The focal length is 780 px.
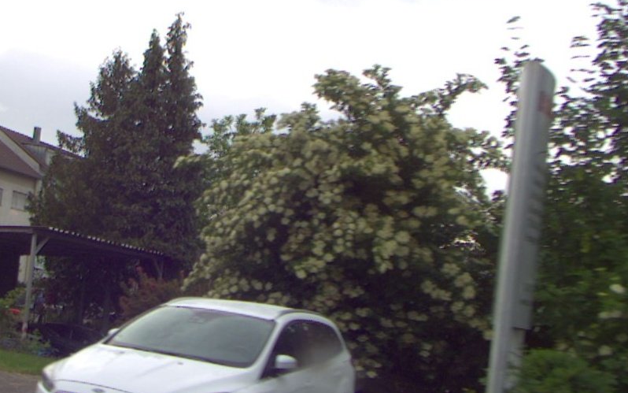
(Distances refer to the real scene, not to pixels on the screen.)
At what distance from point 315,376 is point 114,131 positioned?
23.9 meters

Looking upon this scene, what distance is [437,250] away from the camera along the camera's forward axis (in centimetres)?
1183

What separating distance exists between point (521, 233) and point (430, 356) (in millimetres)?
5331

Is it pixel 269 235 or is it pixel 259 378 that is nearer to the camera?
pixel 259 378

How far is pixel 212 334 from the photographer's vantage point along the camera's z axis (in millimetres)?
7755

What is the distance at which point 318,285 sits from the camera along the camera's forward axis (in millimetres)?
11522

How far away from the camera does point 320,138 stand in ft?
37.4

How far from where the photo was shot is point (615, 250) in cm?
943

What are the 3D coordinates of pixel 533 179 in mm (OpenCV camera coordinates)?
(1664, -101, 6657)

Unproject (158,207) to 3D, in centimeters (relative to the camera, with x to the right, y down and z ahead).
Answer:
(-596, 36, 2975)

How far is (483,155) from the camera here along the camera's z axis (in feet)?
43.4

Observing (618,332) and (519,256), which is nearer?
(519,256)

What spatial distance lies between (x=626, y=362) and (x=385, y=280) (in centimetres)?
373

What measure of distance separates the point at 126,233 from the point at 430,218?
20.0m

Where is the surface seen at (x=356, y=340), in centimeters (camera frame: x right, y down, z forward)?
(62, 206, 1180)

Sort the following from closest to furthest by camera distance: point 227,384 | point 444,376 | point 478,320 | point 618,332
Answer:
point 227,384 → point 618,332 → point 478,320 → point 444,376

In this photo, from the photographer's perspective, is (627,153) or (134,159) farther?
(134,159)

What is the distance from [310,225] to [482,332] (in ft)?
8.95

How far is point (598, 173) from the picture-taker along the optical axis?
9321 mm

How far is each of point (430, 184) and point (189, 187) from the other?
1942 cm

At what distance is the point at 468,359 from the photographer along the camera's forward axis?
37.8 ft

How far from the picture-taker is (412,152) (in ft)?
39.9

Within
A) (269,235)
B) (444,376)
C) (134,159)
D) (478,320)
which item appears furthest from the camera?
(134,159)
